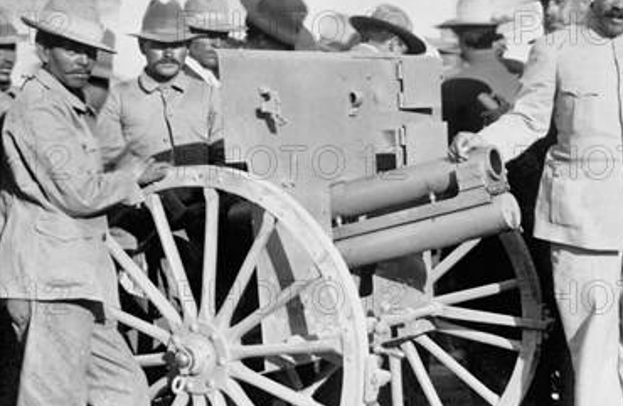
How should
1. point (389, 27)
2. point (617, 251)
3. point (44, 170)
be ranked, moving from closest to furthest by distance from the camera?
point (44, 170), point (617, 251), point (389, 27)

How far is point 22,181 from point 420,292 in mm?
1957

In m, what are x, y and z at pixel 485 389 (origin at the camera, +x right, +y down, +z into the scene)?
(0.74, 0.79, 6.12)

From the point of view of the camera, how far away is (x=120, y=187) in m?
4.80

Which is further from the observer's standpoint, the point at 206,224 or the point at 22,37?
the point at 22,37

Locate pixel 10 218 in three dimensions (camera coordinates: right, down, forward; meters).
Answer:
(-0.99, 0.05, 4.78)

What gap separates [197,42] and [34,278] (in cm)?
287

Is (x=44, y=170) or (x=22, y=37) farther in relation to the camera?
(x=22, y=37)

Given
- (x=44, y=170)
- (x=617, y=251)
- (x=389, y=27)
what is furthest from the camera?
(x=389, y=27)

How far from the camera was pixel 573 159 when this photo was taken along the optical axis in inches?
228

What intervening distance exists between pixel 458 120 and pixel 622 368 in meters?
1.59

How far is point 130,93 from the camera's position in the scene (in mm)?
6197

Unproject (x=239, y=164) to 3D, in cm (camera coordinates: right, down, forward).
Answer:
(-26, -14, 535)

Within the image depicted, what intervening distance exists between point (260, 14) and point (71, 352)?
2534 mm

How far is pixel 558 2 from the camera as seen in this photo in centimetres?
709

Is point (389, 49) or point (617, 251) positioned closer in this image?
point (617, 251)

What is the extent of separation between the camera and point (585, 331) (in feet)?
18.9

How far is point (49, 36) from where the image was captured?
15.8 feet

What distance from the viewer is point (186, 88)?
6.25 meters

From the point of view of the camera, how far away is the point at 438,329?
6.11m

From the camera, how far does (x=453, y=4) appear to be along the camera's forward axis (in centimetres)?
1140

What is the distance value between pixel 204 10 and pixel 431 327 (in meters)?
2.59

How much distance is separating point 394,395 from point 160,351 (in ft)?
3.34
